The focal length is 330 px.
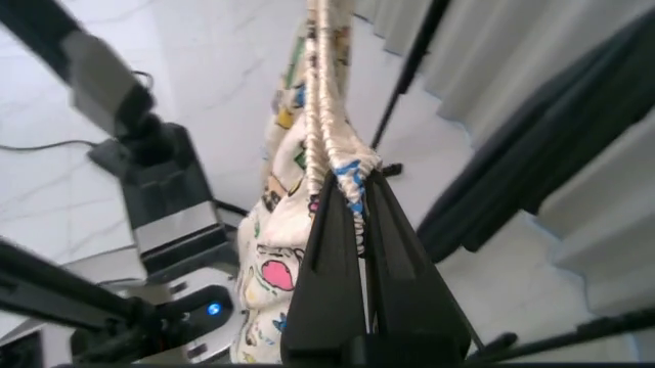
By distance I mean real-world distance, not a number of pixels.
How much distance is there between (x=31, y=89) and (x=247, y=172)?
0.90 metres

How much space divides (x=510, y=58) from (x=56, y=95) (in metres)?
1.77

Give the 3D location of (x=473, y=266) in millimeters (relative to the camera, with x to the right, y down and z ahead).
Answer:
(538, 298, 1190)

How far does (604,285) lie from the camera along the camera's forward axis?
1.12 meters

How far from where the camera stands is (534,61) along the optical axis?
1193 mm

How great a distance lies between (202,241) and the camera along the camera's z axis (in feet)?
1.81

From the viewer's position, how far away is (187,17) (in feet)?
5.74

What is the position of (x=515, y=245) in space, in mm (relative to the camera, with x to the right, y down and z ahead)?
(737, 239, 1269)

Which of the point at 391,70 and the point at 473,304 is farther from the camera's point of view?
the point at 391,70

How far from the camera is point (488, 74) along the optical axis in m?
1.38

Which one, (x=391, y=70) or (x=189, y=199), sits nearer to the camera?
(x=189, y=199)

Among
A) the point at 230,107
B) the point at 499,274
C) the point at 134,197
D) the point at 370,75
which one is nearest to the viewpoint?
the point at 134,197

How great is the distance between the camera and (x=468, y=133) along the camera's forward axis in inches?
62.42

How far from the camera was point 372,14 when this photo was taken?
6.465 feet

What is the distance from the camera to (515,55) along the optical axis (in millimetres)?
1271

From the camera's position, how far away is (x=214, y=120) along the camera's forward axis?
1.39 meters

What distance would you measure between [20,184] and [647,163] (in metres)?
1.95

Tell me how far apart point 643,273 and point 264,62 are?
1679mm

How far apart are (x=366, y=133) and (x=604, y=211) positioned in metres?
0.91

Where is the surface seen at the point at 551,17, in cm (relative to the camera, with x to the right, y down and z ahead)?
(77.5, -56.7, 111.8)

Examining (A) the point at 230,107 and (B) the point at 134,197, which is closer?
(B) the point at 134,197

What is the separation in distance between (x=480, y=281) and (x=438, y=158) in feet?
1.81

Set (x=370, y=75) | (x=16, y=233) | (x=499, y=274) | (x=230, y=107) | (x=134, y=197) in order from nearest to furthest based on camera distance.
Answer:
(x=134, y=197) → (x=16, y=233) → (x=499, y=274) → (x=230, y=107) → (x=370, y=75)
